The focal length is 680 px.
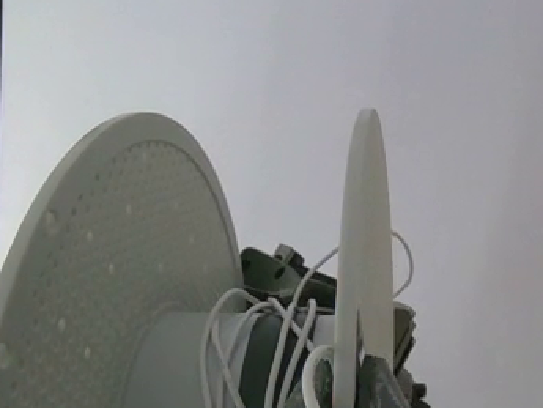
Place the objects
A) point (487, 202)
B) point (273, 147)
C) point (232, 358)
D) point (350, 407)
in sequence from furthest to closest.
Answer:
1. point (273, 147)
2. point (487, 202)
3. point (232, 358)
4. point (350, 407)

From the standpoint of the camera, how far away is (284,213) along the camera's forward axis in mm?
859

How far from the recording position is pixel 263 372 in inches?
8.44

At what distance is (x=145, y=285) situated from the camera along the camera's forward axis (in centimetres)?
20.2

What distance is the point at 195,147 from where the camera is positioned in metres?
0.237

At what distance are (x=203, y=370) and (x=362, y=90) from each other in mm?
646

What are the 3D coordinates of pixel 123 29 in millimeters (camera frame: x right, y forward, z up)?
(-171, 870, 206)

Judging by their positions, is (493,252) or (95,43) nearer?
(493,252)

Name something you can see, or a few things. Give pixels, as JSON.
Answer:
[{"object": "white cable", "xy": [276, 369]}]

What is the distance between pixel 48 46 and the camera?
0.898 m

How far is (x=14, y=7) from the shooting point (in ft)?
2.952

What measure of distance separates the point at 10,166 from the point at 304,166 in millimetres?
387

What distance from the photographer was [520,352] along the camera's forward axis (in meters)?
0.812

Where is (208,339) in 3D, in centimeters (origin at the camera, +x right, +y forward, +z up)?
(-1.9, 21.3, -4.2)

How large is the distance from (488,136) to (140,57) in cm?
42.7

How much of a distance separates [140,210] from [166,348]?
0.041 meters

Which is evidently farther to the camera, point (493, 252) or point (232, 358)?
point (493, 252)

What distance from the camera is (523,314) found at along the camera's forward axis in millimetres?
804
